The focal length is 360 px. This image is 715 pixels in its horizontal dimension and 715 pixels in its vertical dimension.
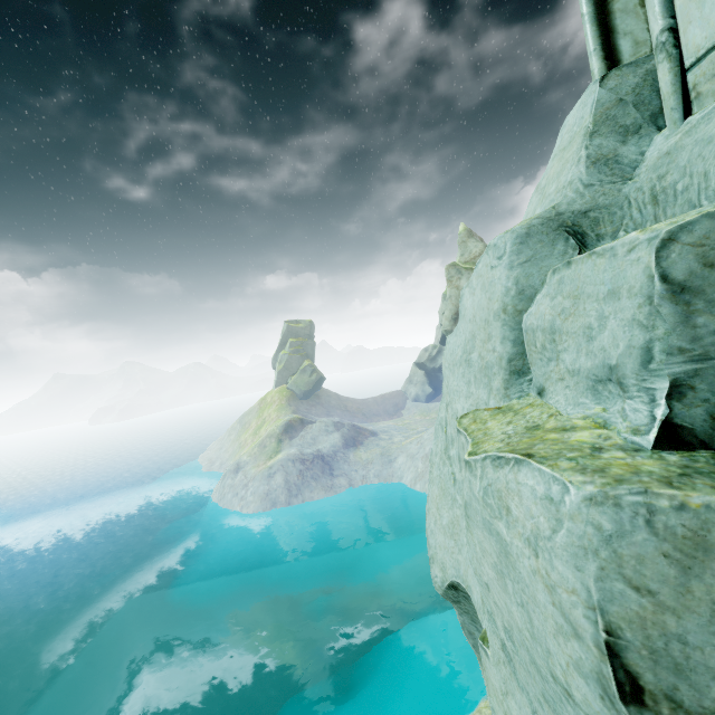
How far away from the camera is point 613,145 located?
1665 mm

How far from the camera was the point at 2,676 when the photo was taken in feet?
95.6

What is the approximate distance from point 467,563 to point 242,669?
122 ft

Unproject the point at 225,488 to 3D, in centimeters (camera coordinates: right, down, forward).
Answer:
(-1766, 1751, 4769)

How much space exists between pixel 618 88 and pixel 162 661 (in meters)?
44.4

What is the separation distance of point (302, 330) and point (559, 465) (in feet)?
254

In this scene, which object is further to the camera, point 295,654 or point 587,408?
point 295,654

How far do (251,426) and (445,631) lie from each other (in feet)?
177

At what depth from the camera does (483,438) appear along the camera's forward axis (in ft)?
4.50

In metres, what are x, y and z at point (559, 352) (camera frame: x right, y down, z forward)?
(0.74, -0.02, 1.32)

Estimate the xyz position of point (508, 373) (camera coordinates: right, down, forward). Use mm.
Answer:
(729, 78, 1723)

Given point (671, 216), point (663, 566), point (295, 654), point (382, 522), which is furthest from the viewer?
point (382, 522)

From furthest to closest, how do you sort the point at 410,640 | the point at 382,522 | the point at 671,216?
1. the point at 382,522
2. the point at 410,640
3. the point at 671,216

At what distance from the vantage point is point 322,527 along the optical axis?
124 feet

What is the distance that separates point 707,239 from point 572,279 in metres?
0.40

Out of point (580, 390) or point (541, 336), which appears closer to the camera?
point (580, 390)

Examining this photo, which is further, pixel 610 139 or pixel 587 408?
pixel 610 139

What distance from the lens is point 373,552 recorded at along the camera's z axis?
110 feet

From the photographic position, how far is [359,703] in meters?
18.7

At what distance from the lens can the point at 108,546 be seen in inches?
2287

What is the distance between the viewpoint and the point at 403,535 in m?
35.3

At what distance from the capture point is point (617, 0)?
203 cm

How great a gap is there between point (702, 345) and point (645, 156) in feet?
3.69
